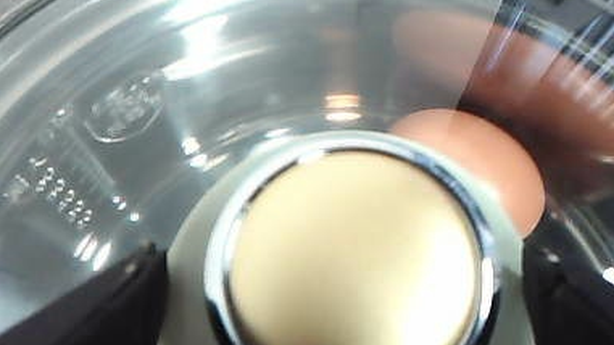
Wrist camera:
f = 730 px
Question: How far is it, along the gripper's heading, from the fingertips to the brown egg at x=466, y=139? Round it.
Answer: 11 centimeters

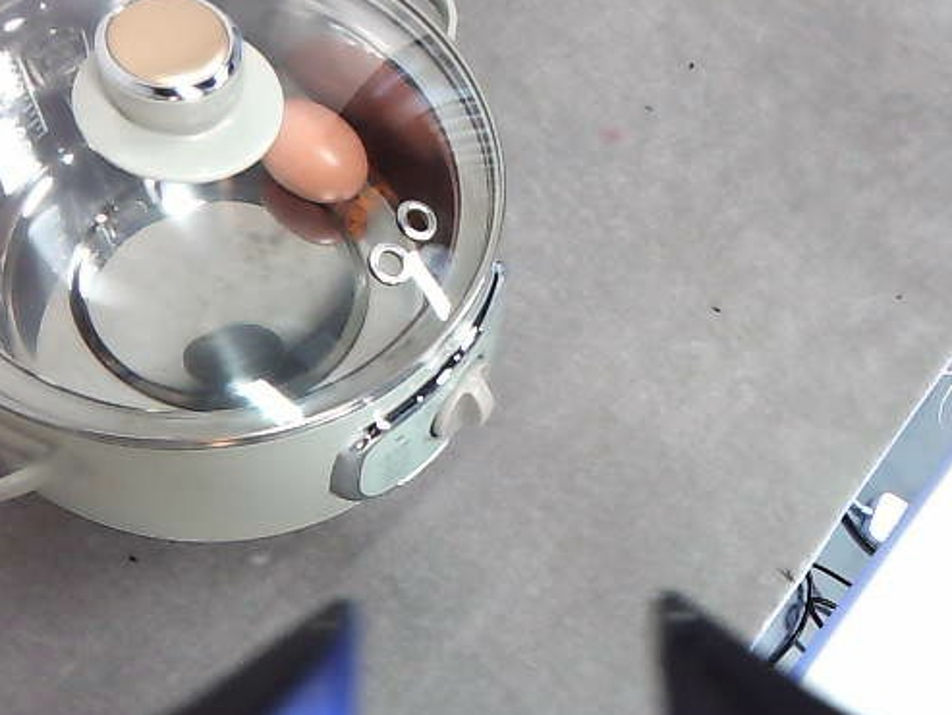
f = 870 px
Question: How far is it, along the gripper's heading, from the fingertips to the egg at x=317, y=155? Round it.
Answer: 32 centimeters

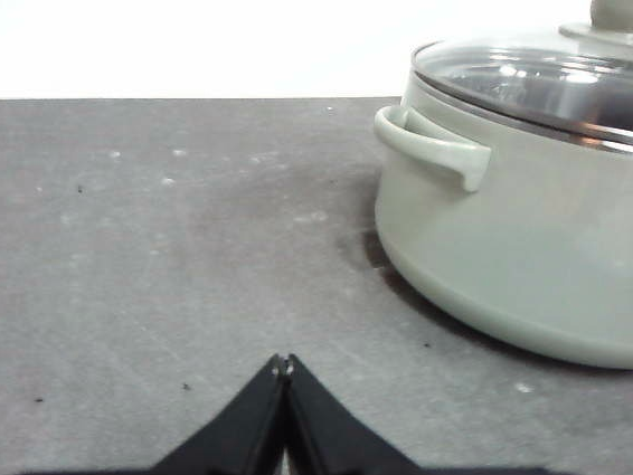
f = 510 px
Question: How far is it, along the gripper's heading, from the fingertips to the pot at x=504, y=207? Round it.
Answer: 14 centimeters

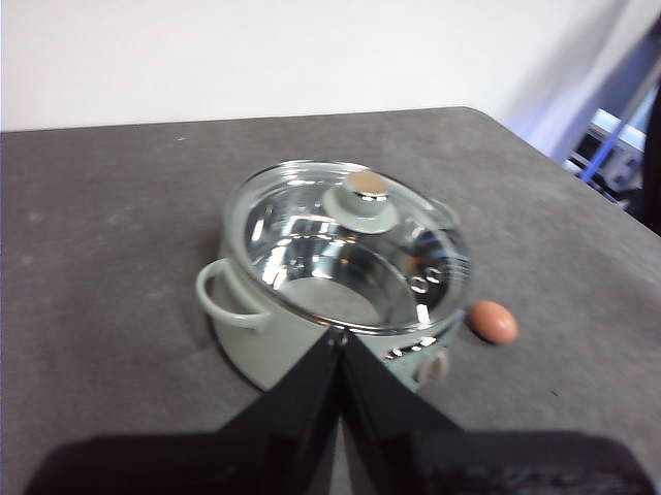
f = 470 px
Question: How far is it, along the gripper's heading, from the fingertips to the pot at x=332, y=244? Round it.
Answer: 38 centimeters

